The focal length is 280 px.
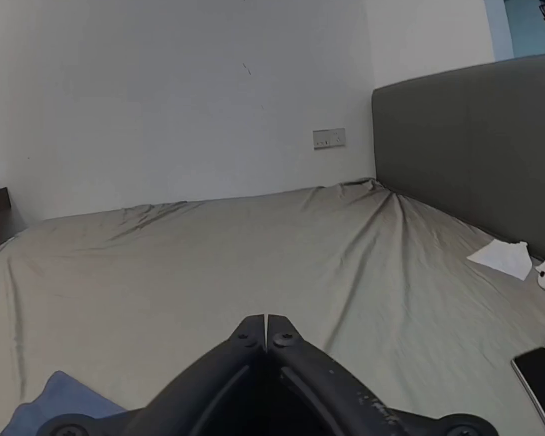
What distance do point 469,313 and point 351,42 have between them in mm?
1400

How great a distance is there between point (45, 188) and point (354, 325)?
5.744 ft

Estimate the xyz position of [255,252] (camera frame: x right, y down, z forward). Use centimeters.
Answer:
(-4.9, 10.0, 81.4)

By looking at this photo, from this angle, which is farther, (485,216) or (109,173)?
(109,173)

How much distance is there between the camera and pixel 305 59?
129.6 cm

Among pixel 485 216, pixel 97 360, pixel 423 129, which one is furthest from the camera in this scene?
pixel 423 129

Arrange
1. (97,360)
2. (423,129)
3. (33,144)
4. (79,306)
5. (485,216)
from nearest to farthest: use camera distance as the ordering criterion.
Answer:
(97,360) → (79,306) → (485,216) → (423,129) → (33,144)

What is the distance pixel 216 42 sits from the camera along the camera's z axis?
1225 millimetres

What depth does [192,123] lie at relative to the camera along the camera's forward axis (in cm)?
133.7

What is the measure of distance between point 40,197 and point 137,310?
137.9 centimetres

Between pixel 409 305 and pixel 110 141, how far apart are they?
1.495 m

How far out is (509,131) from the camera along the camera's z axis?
0.543 metres

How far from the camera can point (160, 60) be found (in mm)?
1219

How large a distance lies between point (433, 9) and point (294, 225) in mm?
976

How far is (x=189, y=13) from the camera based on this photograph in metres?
1.159

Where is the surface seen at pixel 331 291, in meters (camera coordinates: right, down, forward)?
(0.125, 0.159, 0.589)

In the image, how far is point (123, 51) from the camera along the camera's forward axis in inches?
46.30

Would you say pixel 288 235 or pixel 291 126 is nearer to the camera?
pixel 288 235

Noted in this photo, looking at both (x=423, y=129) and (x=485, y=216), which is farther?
(x=423, y=129)

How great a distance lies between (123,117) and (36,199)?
78.8 centimetres

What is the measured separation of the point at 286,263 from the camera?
2.418 ft

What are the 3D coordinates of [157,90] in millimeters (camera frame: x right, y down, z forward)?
(-585, -634, 1266)

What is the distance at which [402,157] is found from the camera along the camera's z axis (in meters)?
1.148
